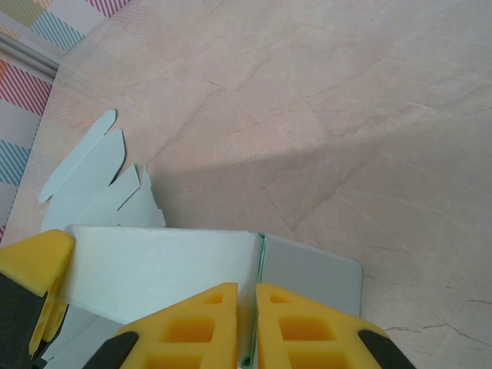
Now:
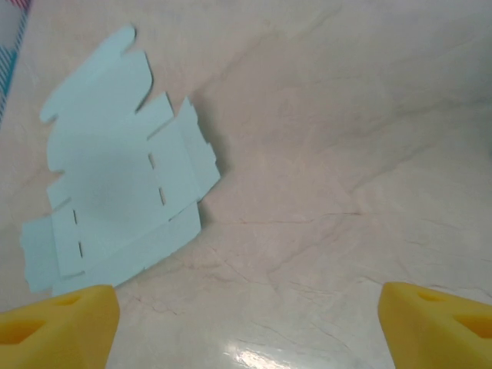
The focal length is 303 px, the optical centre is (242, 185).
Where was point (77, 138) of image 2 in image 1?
[63, 215]
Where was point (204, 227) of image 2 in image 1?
hidden
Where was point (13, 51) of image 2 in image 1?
[29, 148]
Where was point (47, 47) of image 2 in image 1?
[51, 140]
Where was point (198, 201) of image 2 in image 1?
hidden
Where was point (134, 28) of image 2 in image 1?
[115, 110]
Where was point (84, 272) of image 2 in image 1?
[54, 355]
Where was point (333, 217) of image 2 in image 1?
hidden
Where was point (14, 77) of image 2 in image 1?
[26, 170]
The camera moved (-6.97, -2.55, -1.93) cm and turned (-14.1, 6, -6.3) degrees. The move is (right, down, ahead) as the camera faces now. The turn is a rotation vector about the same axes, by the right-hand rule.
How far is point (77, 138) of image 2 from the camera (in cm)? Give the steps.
In image 1: (63, 215)
Lens distortion: small
Corrected for the turn = (63, 215) rotated by (14.1, -6, 6.3) degrees = (16, 116)
Shift in x = 16 - 77 = -61 px
Pixels from centre = 16 - 242 = -226 px
Depth = (focal length × move right - pixels from centre × move ahead) / shift = (303 × (-6.97) - (-226) × (-1.93)) / (-61) = (-2111.91 - 436.18) / (-61) = -2548.09 / (-61) = 41.8 cm
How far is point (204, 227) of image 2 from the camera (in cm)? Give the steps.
In image 1: hidden, so can't triangulate
Depth ≈ 29.0 cm
